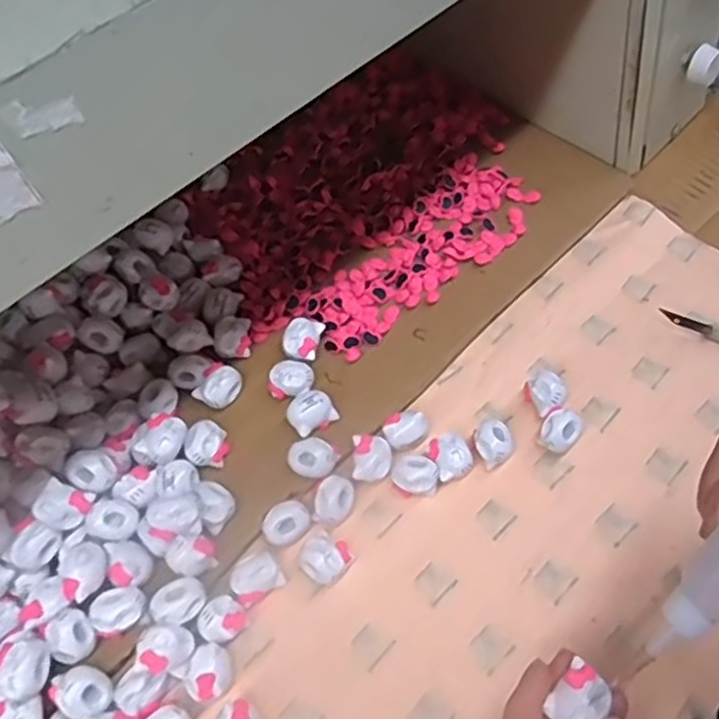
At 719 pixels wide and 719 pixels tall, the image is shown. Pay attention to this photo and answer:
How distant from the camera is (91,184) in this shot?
0.230 metres

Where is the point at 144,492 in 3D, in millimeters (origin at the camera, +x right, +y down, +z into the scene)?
(-112, 70, 405)

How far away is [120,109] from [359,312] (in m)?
0.249

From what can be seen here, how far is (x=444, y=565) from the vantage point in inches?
14.92

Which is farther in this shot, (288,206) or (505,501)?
(288,206)

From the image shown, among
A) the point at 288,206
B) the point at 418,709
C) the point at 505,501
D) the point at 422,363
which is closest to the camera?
the point at 418,709

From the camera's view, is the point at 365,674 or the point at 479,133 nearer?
the point at 365,674

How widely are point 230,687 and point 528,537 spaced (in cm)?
16.5

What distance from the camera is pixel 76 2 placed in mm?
212

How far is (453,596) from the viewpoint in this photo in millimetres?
371

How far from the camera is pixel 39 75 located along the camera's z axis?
0.201 meters

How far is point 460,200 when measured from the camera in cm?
48.6

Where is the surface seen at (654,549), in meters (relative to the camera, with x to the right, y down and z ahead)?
(0.155, 0.099, 0.360)

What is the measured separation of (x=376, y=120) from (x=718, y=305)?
0.291 metres

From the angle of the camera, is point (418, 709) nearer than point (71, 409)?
Yes

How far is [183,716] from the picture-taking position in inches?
14.23

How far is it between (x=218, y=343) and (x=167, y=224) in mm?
104

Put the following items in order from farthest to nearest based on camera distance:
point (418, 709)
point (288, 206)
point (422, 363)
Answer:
point (288, 206) → point (422, 363) → point (418, 709)

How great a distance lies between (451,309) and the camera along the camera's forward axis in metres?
0.447

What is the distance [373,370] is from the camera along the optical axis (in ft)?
1.423

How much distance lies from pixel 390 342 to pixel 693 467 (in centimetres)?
19.1

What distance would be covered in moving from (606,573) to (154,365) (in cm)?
30.0

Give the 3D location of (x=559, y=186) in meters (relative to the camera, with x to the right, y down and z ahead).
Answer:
(0.141, -0.121, 0.477)
